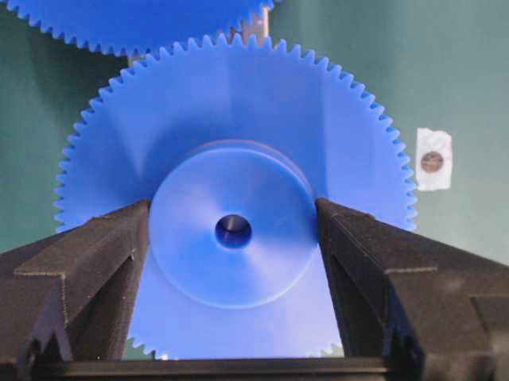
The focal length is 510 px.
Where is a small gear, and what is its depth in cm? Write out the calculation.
Location: (233, 229)
Edges: (58, 199), (411, 193)
Size in the image = sqrt((411 - 58)^2 + (199 - 193)^2) = 353 px
Real size: about 11.9 cm
Distance from the camera = focal length * real size / size in the image = 510 * 11.9 / 353 = 17.2 cm
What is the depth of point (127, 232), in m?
0.139
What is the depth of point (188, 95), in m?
0.161
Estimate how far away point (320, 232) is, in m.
0.153
